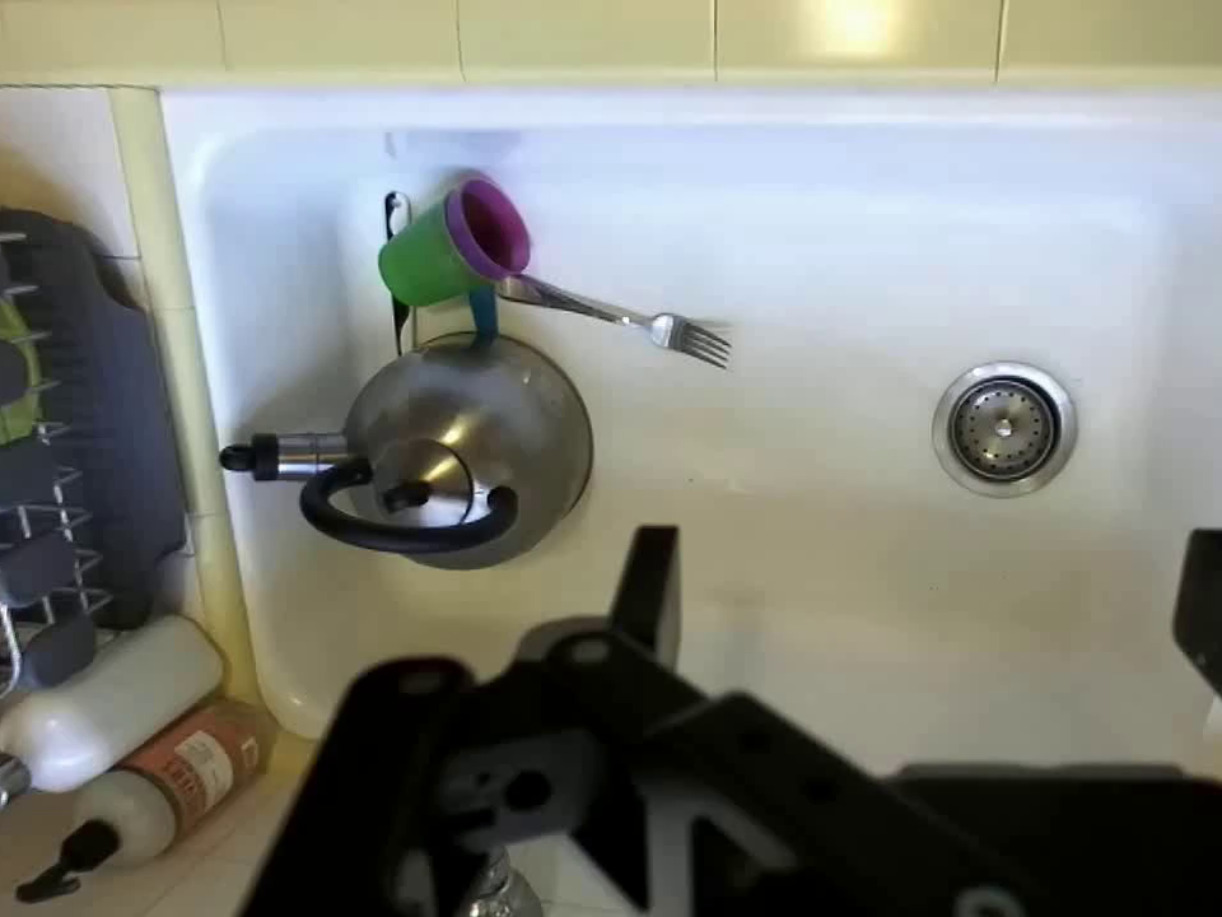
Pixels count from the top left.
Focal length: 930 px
<question>If this photo were flipped top-to-bottom, would the drain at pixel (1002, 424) appear to the left or right of the kettle?</question>
<answer>right</answer>
<question>Imagine showing someone this image flipped left-to-right; which object would they see farther left, the green-and-purple cup or the drain?</question>
<answer>the drain</answer>
<question>To photograph it on a seamless paper sweep, which of the kettle or the green-and-purple cup would need the shorter sheet?</question>
<answer>the green-and-purple cup</answer>
